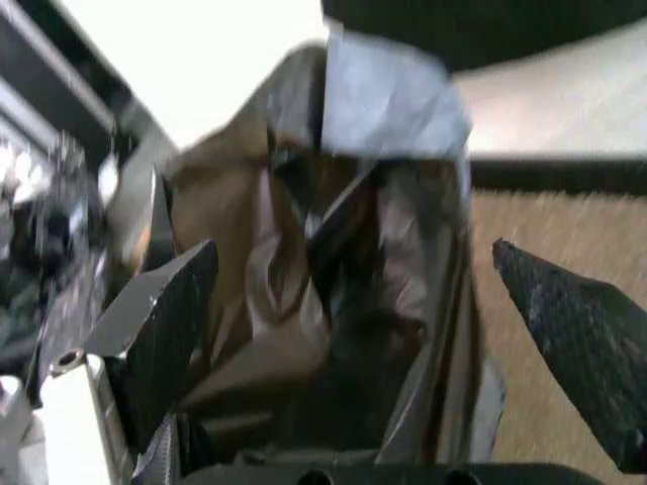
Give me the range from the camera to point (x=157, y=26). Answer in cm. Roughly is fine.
55 centimetres or so.

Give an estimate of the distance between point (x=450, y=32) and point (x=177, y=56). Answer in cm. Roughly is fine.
About 47 centimetres, straight-line.

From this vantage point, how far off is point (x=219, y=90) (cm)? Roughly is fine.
The depth is 58 centimetres.

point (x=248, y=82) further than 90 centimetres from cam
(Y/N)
N

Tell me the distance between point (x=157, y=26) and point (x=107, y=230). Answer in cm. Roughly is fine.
roughly 54 centimetres

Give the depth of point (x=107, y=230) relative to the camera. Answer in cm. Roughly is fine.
That's 91 centimetres.

